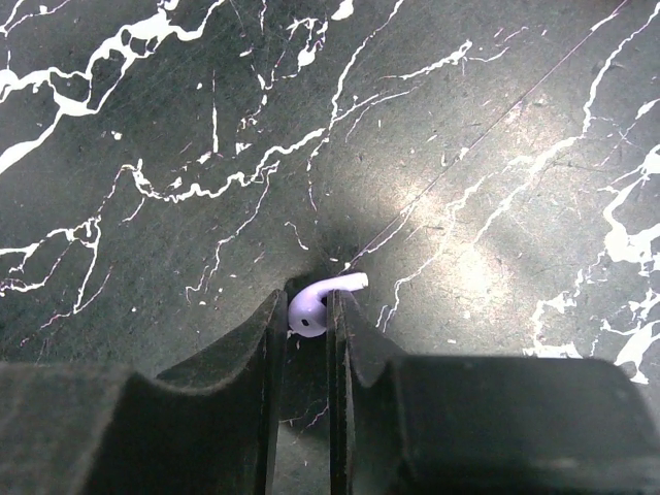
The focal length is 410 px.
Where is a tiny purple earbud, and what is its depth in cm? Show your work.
Location: (311, 314)
Edges: (292, 332), (344, 275)
Size in the image = √((344 - 292)² + (332 - 275)²) = 77 px
Real size ≈ 2.9 cm
Distance from the camera = focal length × real size / size in the image = 410 × 2.9 / 77 = 15.4 cm
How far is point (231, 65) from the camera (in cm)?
15.6
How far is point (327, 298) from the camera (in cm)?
14.4
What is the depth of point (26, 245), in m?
0.169
